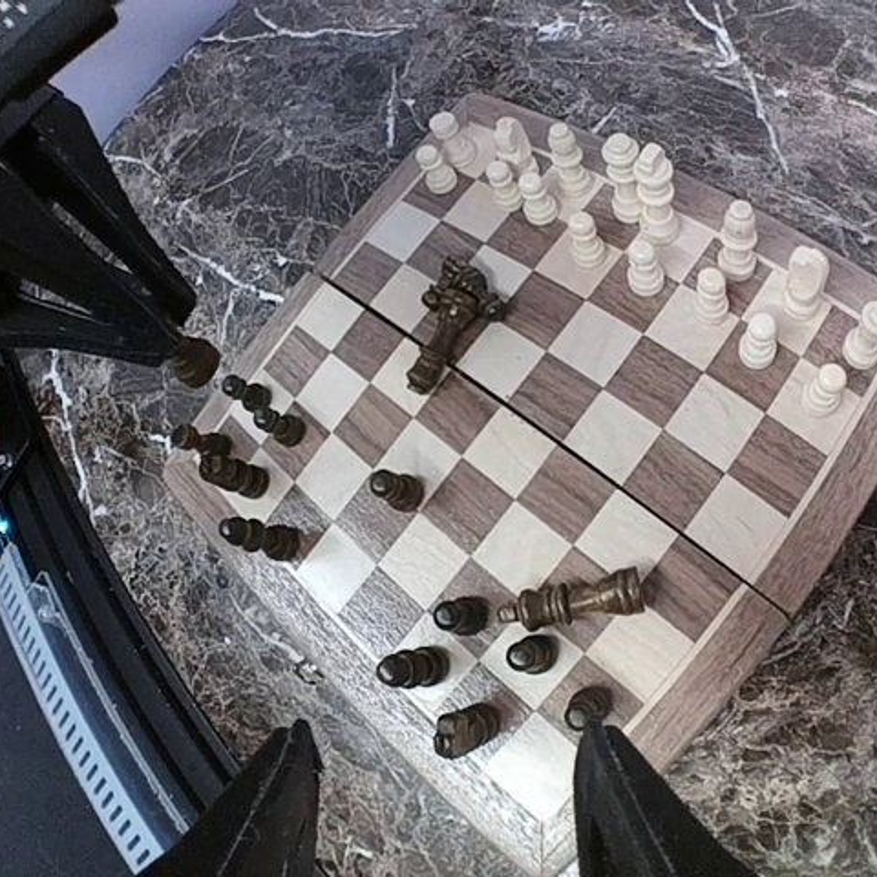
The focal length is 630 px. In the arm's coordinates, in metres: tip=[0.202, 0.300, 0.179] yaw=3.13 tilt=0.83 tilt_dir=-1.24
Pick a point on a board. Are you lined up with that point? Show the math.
Board: at (600, 437)
Where the gripper would land if lowered vertically: (575, 690)
Offset right in the picture ≈ 0.014 m
Offset up in the picture ≈ 0.099 m
Picture right, in the arm's axes = (cos(yaw), sin(yaw)) = (cos(3.13), sin(3.13)) = (-1.000, 0.012)
Picture up, in the arm's axes = (-sin(yaw), cos(yaw)) = (-0.012, -1.000)
Move = offset right · picture right + offset up · picture up = 0.014 · (-1.000, 0.012) + 0.099 · (-0.012, -1.000) = (-0.015, -0.099) m
Target = tip + move = (0.202, 0.300) + (-0.015, -0.099) = (0.187, 0.201) m
Length of the move = √((-0.015)² + (-0.099)²) = 0.100 m
Lined up (within 0.02 m)? 0.100 ≥ 0.02, so no
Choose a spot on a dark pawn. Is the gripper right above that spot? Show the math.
Dark pawn: at (401, 492)
Where the gripper would land if lowered vertically: (575, 690)
Offset right in the picture ≈ -0.068 m
Offset up in the picture ≈ 0.081 m
Picture right, in the arm's axes = (cos(yaw), sin(yaw)) = (cos(3.13), sin(3.13)) = (-1.000, 0.012)
Picture up, in the arm's axes = (-sin(yaw), cos(yaw)) = (-0.012, -1.000)
Move = offset right · picture right + offset up · picture up = -0.068 · (-1.000, 0.012) + 0.081 · (-0.012, -1.000) = (0.067, -0.082) m
Target = tip + move = (0.202, 0.300) + (0.067, -0.082) = (0.269, 0.218) m
Length of the move = √(0.067² + (-0.082)²) = 0.106 m
Lined up (within 0.02 m)? 0.106 ≥ 0.02, so no
